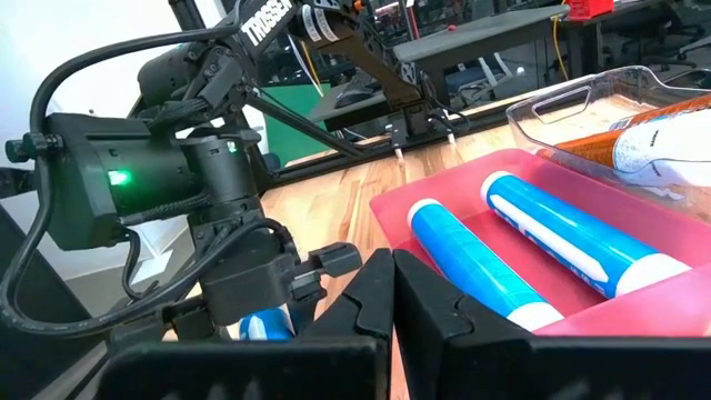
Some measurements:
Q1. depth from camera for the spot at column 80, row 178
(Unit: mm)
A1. 200 mm

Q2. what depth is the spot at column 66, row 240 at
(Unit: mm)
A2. 215 mm

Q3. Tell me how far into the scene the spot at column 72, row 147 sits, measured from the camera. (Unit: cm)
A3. 20.2 cm

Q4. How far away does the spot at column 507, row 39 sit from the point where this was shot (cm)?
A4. 91.6 cm

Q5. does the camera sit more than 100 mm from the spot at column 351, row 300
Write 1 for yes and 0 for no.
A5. 0

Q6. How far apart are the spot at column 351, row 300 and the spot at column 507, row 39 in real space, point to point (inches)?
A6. 40.2 in

